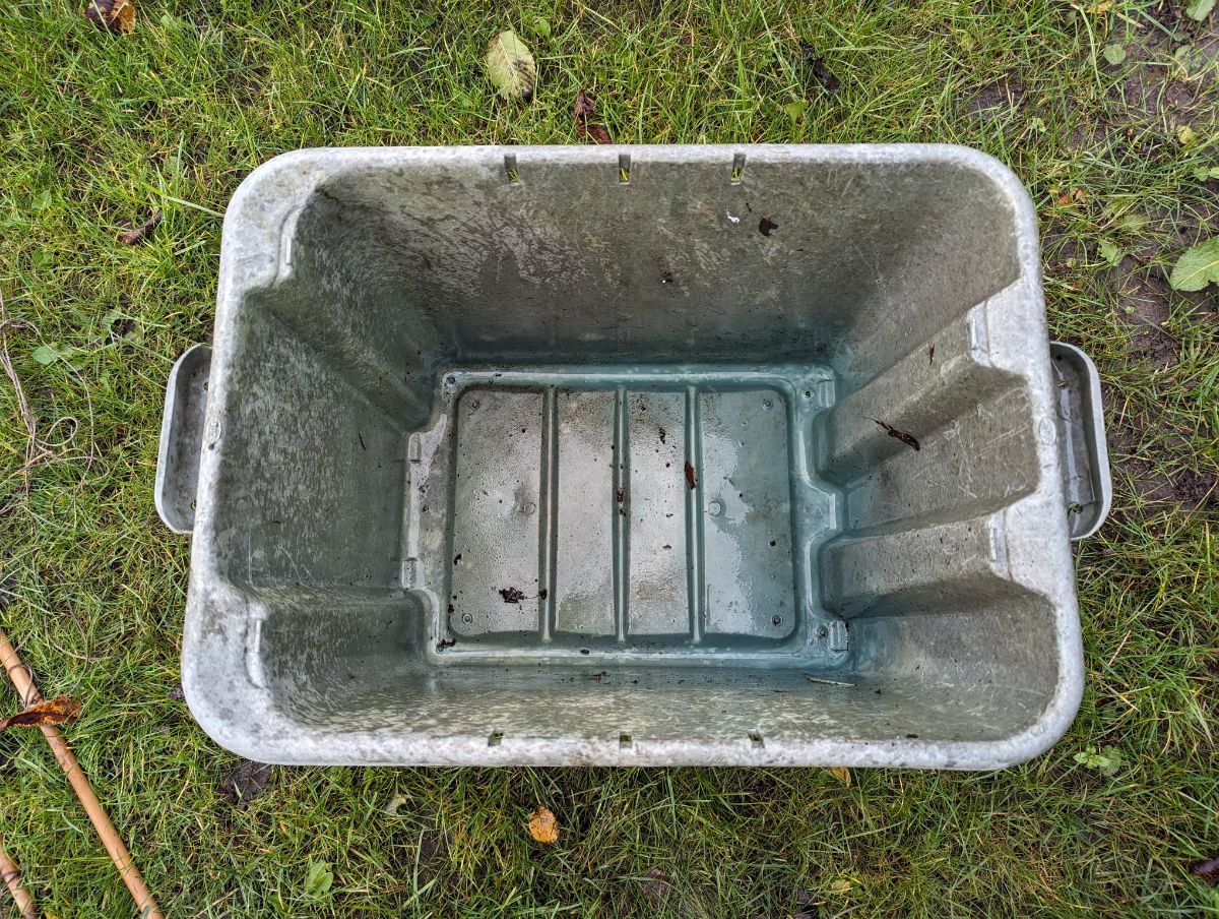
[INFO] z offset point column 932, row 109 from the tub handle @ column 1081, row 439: 20.9 cm
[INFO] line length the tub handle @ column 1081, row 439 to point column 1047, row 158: 33.2 cm
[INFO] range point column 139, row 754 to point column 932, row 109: 84.0 cm
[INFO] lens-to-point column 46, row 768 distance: 69.8 cm
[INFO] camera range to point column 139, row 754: 69.3 cm
